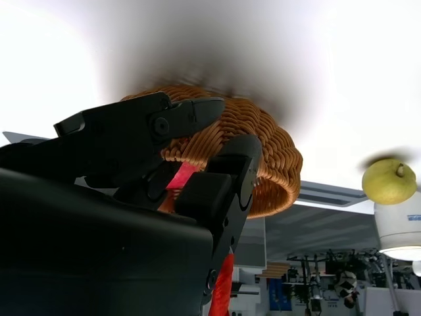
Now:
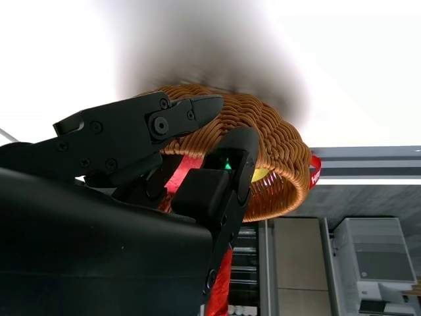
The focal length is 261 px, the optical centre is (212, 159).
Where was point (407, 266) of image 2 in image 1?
[262, 254]
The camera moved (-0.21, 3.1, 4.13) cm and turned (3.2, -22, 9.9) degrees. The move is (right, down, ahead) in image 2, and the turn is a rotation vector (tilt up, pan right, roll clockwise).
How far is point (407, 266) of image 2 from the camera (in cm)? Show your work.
Same point in image 1: (262, 254)
Lens distortion: small
Without the rotation = (262, 254) rotated by (-3.2, 22, -9.9) degrees = (405, 268)
Parallax in x = 405 - 407 = -2 px, too small to triangulate
Depth ≈ 199.6 cm
